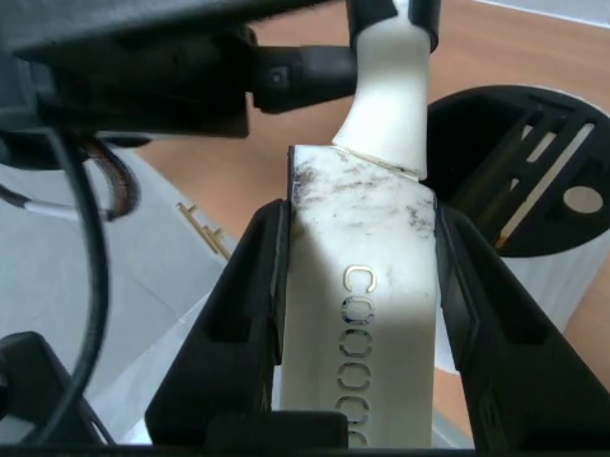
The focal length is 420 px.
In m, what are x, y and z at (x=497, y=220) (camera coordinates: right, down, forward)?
(0.113, -0.005, 0.237)

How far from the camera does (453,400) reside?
0.35 metres

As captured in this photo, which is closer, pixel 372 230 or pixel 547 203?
pixel 372 230

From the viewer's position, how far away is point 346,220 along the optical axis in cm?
12.5

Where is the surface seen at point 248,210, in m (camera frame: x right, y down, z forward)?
(-0.077, -0.025, 0.579)

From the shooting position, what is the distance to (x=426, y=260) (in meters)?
0.12

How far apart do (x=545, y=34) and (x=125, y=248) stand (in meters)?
1.12

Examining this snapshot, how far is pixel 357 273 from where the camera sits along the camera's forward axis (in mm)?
120

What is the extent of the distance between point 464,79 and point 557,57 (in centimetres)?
15.3

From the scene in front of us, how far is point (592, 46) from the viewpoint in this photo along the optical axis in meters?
0.62

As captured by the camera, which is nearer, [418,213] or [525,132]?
[418,213]

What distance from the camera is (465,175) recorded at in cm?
28.8

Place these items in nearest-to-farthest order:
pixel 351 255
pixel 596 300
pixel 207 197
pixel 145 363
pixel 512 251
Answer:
pixel 351 255 → pixel 512 251 → pixel 596 300 → pixel 207 197 → pixel 145 363

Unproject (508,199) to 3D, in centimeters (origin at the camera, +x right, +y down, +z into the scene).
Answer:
(12.4, -1.7, 24.4)

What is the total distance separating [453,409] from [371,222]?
29.7 cm

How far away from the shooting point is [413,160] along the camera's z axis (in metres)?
0.13

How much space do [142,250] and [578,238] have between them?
120.6 cm

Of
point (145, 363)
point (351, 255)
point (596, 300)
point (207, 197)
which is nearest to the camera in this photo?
point (351, 255)

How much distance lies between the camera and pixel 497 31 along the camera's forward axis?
72.3 cm

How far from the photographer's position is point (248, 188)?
613 millimetres

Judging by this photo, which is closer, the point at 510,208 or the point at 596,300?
the point at 510,208

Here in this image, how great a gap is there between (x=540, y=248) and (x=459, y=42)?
63.3 centimetres

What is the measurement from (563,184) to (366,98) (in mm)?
175
